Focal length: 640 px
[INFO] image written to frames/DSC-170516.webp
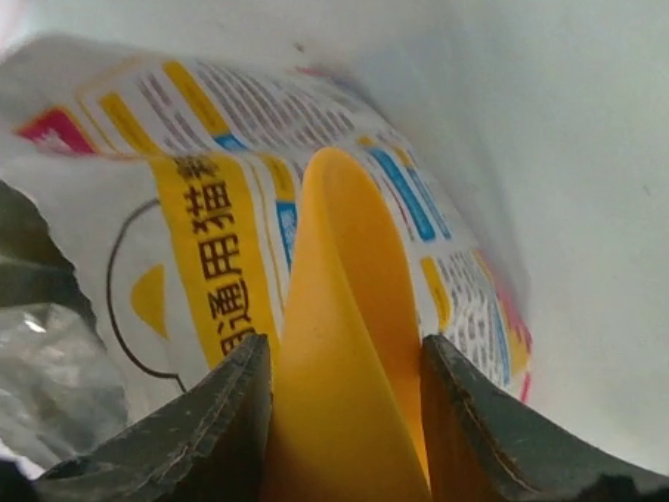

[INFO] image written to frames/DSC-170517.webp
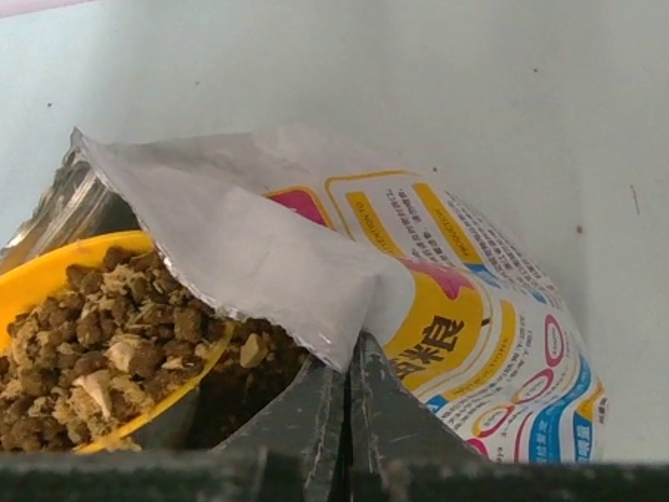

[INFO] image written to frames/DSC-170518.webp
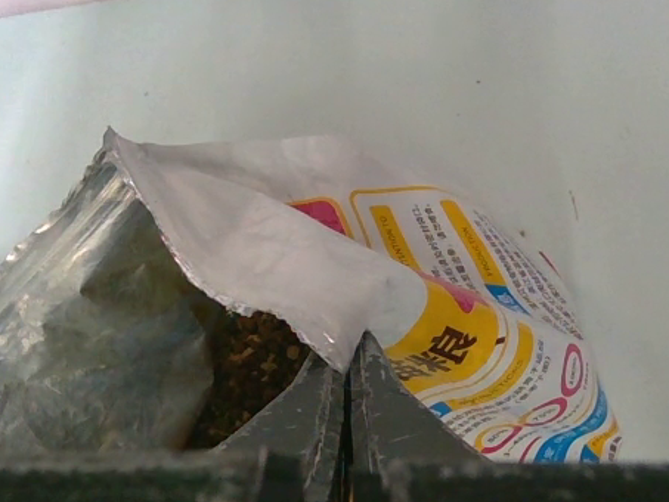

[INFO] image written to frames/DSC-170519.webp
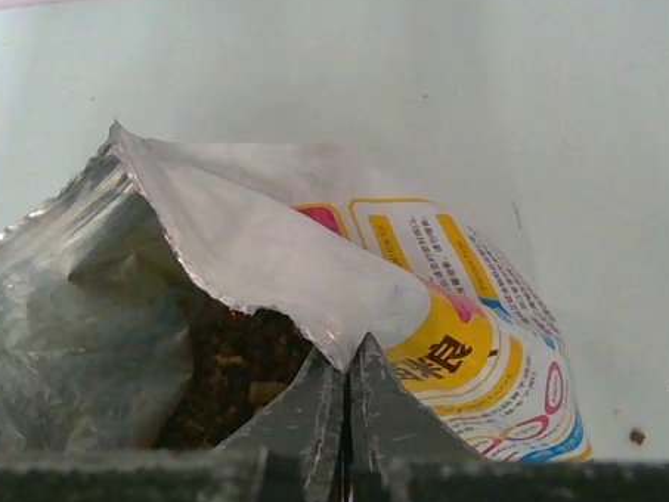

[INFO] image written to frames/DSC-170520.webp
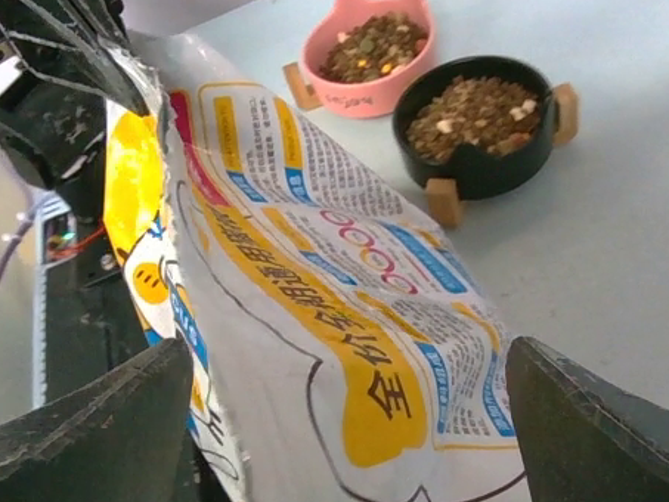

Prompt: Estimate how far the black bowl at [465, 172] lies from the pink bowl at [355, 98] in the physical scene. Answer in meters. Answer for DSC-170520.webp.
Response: 0.148

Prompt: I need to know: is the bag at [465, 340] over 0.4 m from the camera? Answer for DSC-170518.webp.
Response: No

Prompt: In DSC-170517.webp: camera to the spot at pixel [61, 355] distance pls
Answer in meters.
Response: 0.181

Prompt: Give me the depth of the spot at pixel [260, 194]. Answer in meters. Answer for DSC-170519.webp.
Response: 0.190

